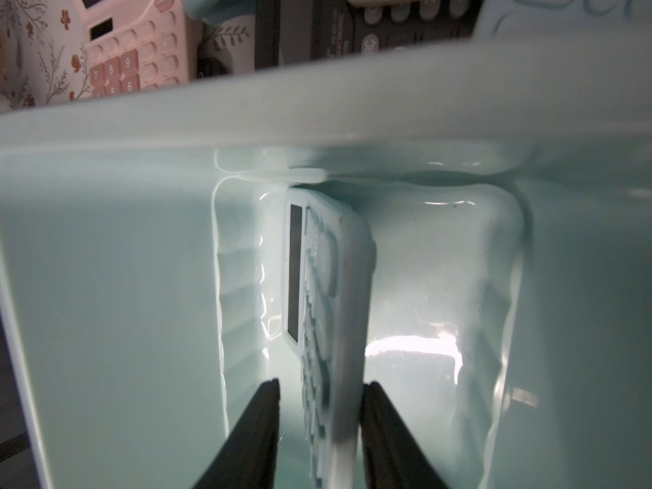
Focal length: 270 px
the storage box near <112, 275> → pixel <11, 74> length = 0.411 m
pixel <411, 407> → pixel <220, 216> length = 0.192 m
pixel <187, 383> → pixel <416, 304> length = 0.163 m
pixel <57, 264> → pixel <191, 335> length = 0.089 m
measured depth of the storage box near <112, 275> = 0.135 m
